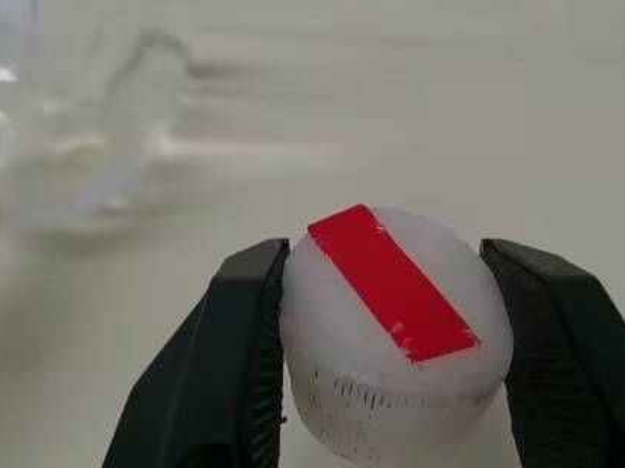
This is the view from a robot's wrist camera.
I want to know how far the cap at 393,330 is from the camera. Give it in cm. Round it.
8 cm
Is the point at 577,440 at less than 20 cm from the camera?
yes
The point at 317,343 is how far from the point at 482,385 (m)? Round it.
0.02 m
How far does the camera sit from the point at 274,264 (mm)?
85 mm
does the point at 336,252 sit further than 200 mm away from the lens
no
